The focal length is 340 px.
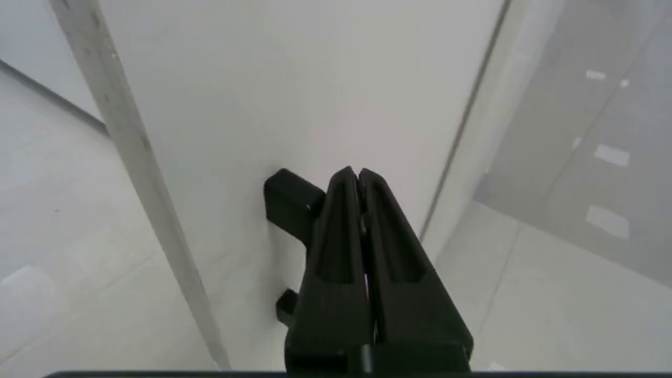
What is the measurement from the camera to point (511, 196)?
103.2 cm

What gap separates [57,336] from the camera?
0.718 m

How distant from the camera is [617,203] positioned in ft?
2.889

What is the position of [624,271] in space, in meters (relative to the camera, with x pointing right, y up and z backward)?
(0.781, -0.215, -0.889)

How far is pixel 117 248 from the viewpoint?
88.3 cm

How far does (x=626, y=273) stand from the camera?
0.884 meters

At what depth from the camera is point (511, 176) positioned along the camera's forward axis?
3.282 ft

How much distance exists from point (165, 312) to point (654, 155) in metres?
1.192

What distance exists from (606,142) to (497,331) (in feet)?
1.763

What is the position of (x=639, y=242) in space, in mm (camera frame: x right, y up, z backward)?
(832, -138, -897)

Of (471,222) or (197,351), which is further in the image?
(471,222)

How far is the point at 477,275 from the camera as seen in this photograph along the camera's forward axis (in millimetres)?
880

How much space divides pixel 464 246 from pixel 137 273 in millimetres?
864

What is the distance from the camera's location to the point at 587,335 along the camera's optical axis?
77.0cm

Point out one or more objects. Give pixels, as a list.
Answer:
- door handle [289,200]

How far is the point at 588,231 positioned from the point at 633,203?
0.135m

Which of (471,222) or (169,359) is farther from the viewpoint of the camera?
(471,222)
